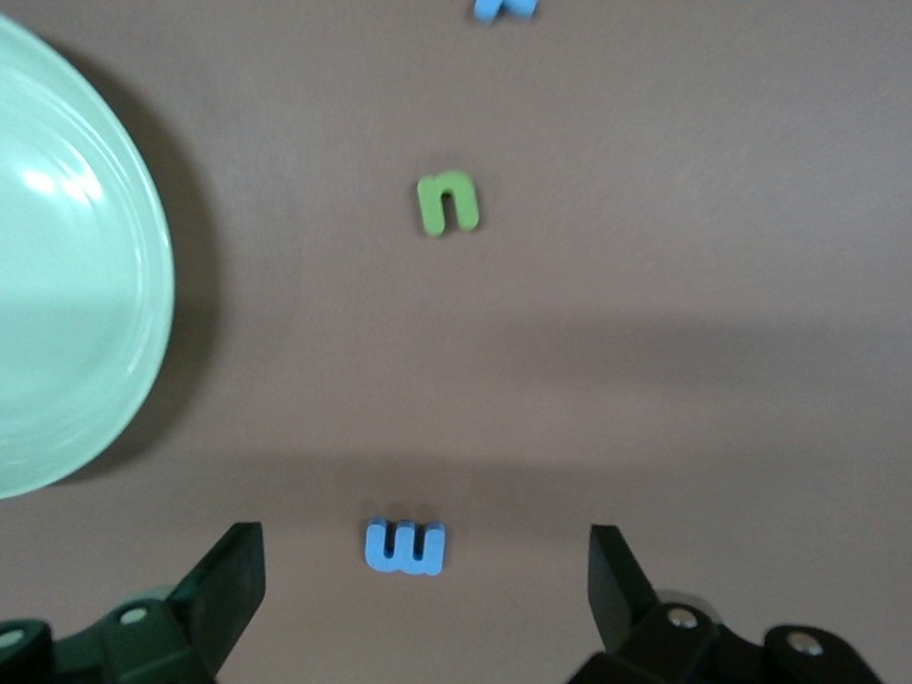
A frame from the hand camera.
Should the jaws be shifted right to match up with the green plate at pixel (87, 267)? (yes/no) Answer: No
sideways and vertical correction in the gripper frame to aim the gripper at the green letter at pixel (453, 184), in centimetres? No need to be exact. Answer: Right 1 cm / up 12 cm
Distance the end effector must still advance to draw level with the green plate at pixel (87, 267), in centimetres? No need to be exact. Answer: 8 cm
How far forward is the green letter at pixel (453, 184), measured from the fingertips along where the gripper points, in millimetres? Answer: 74 mm
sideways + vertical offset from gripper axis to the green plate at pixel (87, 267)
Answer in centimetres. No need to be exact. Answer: Left 15 cm / up 9 cm
